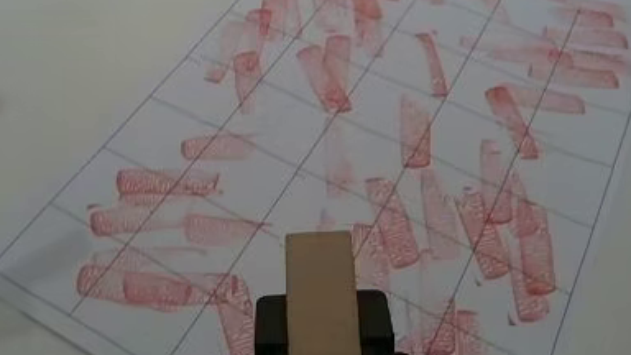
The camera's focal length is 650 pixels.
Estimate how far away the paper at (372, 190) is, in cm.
28.4
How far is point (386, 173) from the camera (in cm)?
28.5
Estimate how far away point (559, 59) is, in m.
0.317
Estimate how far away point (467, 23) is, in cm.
33.0
